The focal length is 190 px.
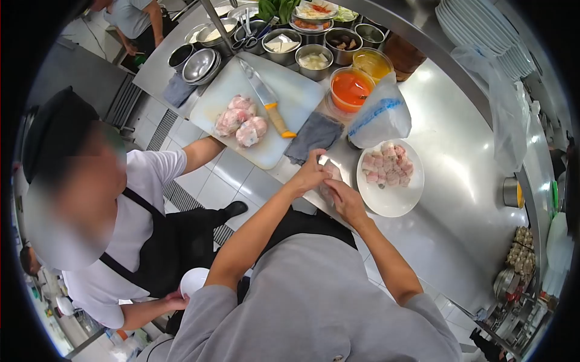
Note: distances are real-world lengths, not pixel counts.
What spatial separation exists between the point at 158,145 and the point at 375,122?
6.323 feet

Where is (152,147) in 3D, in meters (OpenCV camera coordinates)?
(-1.492, -0.475, 1.464)

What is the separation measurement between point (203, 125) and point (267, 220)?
40.7 cm

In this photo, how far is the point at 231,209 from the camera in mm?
1364

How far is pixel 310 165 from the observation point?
0.460m

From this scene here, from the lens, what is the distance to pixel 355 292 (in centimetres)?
26.6

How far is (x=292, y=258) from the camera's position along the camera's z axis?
366 millimetres

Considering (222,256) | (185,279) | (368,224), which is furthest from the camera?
(185,279)

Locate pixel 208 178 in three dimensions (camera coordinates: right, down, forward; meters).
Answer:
(-0.734, -0.126, 1.430)

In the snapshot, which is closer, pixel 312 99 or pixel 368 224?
pixel 368 224

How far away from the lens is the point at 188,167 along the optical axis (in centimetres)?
55.3

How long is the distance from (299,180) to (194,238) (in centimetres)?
71.4

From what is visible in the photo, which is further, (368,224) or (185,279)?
(185,279)

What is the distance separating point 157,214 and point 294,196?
575mm

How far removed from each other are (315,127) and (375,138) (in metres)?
0.246

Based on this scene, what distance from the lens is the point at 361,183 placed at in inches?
21.63

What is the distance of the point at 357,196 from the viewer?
43.6 cm

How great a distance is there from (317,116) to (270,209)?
0.336 metres

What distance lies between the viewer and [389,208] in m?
0.523

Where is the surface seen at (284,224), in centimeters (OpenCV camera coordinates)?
(-4.6, 12.4, 73.7)

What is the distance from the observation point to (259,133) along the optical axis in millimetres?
522

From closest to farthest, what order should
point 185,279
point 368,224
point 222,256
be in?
point 222,256 → point 368,224 → point 185,279
